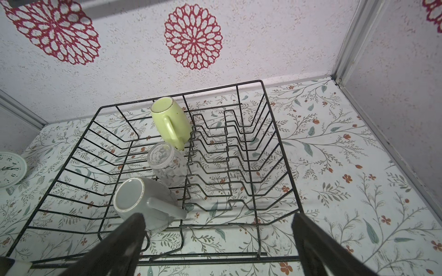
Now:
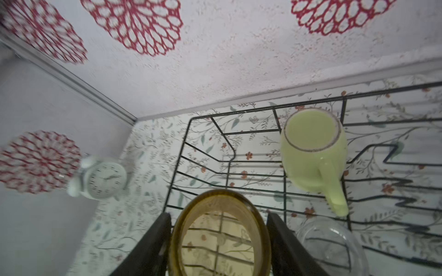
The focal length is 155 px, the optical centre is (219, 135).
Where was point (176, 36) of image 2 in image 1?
[95, 53]
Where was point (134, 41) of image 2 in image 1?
[55, 50]
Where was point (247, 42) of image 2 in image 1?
[148, 66]
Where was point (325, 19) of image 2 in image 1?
[189, 61]
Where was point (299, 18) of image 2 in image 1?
[175, 58]
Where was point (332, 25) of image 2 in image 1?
[193, 64]
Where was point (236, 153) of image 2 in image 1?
[139, 137]
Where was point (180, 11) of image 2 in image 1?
[98, 39]
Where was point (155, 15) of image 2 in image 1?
[78, 37]
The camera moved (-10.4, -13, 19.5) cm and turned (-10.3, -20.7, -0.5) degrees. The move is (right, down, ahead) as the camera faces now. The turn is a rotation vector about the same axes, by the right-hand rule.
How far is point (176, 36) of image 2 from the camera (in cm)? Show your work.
Match in image 1: (95, 53)
Lens distortion: small, but non-square pixels can throw off triangulation
Depth by eye ≈ 34.1 cm
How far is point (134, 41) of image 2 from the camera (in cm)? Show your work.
Match in image 1: (55, 50)
Lens distortion: small, but non-square pixels can throw off triangulation
Depth by eye ≈ 36.7 cm
